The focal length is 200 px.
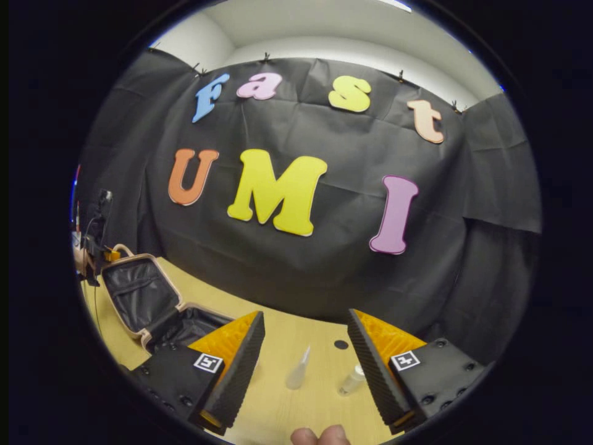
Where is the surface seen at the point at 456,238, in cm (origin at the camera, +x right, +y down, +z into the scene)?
(67.1, 5.5, 65.9)

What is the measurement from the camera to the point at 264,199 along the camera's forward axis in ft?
2.50

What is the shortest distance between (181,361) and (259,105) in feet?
3.00

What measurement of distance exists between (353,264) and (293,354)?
42.6cm

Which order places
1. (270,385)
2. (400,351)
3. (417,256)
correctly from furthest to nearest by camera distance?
(417,256) → (270,385) → (400,351)

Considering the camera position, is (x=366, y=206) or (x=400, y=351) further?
(x=366, y=206)

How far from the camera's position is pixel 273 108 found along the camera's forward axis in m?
0.72

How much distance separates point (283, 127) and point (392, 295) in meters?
0.88

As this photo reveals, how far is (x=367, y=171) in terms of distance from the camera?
703mm

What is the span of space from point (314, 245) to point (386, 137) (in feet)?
1.84

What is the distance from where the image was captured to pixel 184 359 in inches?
2.25

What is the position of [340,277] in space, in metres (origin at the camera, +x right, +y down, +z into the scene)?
(0.169, 0.236, 0.735)

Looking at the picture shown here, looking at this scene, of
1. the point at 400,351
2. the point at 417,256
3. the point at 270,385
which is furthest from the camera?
the point at 417,256

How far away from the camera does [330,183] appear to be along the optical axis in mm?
726

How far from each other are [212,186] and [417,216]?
0.83m

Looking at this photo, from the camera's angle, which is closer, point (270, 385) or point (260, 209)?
point (270, 385)

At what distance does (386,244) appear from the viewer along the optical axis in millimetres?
694

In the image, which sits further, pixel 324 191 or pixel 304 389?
pixel 324 191

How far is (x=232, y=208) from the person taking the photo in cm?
76.9

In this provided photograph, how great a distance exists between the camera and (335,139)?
2.342ft

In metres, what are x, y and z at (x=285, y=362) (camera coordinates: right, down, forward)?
(-0.037, 0.464, 0.462)

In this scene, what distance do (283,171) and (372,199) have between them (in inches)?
13.74

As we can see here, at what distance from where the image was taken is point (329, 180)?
72.6cm
